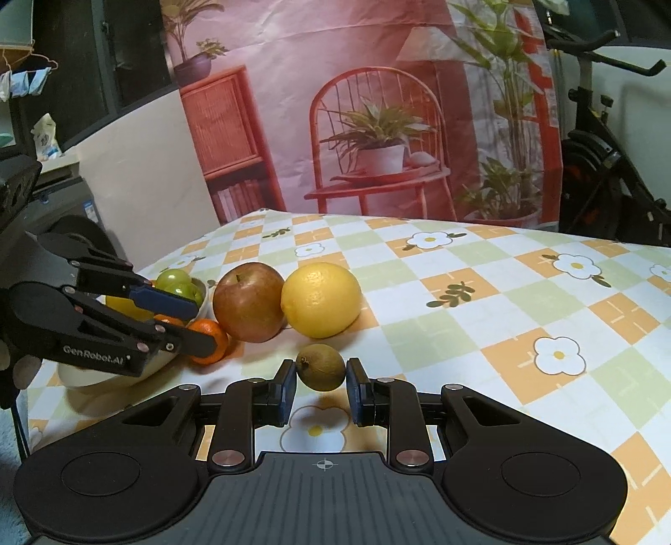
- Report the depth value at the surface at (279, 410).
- 9.6 cm
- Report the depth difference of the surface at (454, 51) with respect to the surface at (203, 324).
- 44.1 cm
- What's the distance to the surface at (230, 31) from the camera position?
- 62.6 cm
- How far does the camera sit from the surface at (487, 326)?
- 20.5 cm
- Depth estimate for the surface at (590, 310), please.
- 18.0 cm
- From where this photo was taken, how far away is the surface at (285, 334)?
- 25.6 cm
